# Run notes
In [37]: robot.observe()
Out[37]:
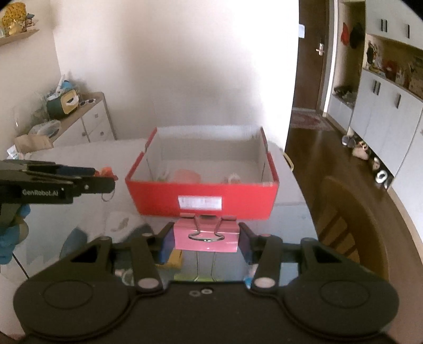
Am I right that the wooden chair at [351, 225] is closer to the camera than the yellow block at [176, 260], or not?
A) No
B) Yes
A
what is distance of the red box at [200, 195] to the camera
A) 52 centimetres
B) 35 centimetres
B
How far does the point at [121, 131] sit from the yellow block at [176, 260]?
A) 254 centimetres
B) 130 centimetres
B
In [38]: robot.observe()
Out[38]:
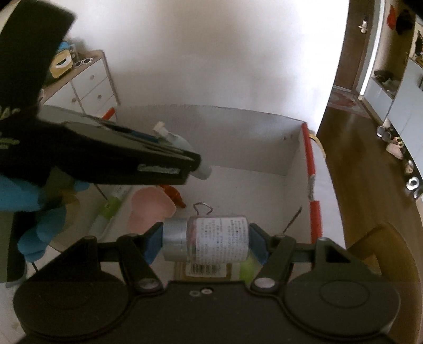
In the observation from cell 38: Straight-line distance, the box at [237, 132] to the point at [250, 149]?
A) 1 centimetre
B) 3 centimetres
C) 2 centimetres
B
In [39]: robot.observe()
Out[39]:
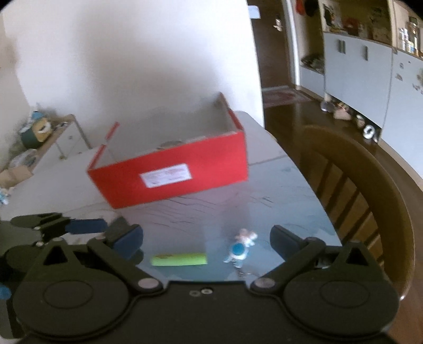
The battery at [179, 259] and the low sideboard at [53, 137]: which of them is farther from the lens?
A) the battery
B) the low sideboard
B
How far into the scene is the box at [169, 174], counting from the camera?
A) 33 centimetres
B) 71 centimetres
A
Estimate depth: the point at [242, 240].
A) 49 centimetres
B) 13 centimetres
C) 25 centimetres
C
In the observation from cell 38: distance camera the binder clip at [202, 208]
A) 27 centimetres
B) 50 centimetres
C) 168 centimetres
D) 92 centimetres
A
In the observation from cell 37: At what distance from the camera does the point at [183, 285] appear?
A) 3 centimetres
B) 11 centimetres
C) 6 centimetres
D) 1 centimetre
C
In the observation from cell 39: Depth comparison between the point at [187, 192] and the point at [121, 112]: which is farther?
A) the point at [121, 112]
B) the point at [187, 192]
A
